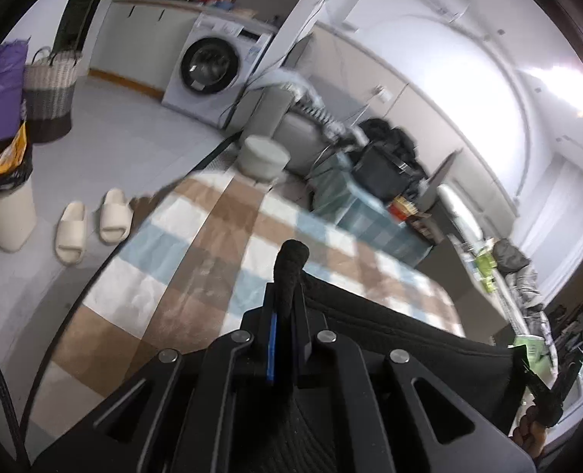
Need depth of point x=209, y=359 from the camera. Answer in m. A rough figure will do.
It's about 0.06 meters away.
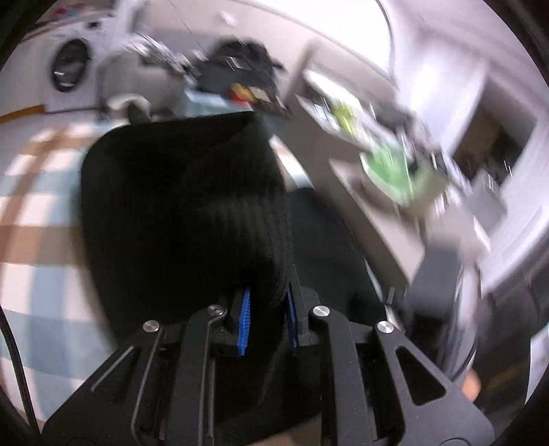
Need depth of point x=400, y=83 from the camera. Answer in m. A rough figure will do.
It's about 2.98 meters away.
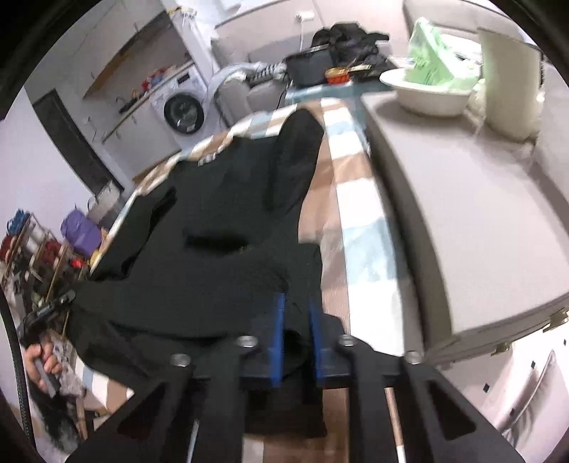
Need depth of point x=427, y=84 from the camera. Answer in m. A rough figure will do.
It's about 0.19 meters away.
